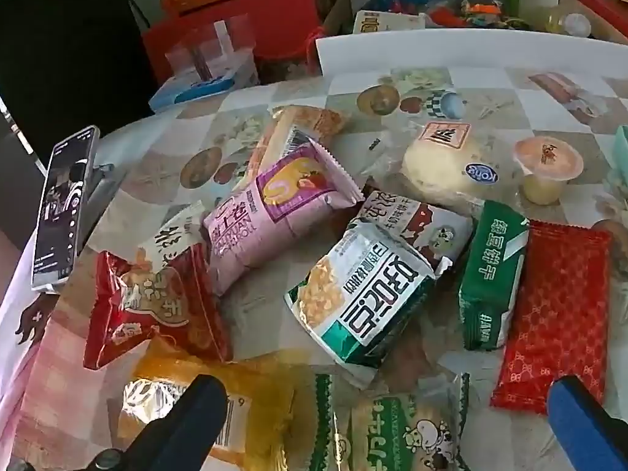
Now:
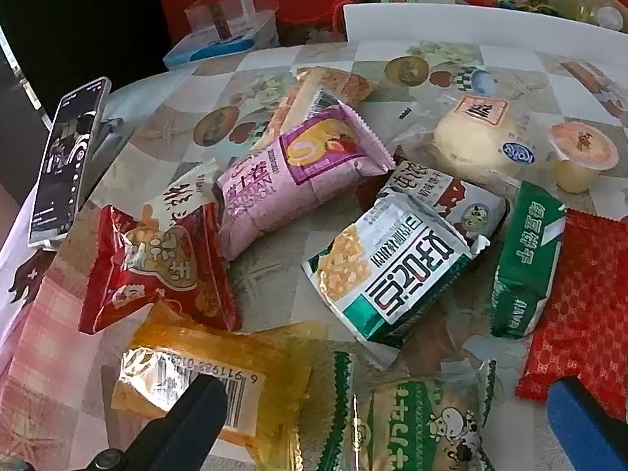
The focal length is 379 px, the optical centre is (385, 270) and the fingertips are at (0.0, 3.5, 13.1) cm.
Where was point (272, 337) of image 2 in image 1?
[258, 364]
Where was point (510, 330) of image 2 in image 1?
[482, 344]
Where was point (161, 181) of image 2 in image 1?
[152, 224]
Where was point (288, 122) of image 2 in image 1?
[265, 162]
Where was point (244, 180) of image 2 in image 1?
[227, 221]
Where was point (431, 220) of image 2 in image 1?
[398, 246]
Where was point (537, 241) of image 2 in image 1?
[499, 257]
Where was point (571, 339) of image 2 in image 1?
[543, 347]
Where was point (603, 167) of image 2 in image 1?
[568, 177]
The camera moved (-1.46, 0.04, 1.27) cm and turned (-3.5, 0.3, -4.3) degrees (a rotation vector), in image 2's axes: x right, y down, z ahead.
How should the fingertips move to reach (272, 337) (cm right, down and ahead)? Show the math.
In image 1: (258, 364)
Lens distortion: too large to triangulate
Depth by eye ≈ 15.2 cm
Right of the camera ≈ -4.8 cm
Down from the camera ≈ 2.8 cm
Offset = (right, down, depth) − fingertips = (-4.8, 2.8, 15.2) − (0.0, 3.5, 13.1) = (-4.8, -0.7, 2.1) cm
Between the fingers? no
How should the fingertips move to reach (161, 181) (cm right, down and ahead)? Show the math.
In image 1: (152, 224)
Lens distortion: too large to triangulate
Depth by eye ≈ 24.5 cm
Right of the camera ≈ -17.1 cm
Down from the camera ≈ -6.8 cm
Offset = (right, down, depth) − fingertips = (-17.1, -6.8, 24.5) − (0.0, 3.5, 13.1) = (-17.1, -10.3, 11.4) cm
Between the fingers? no
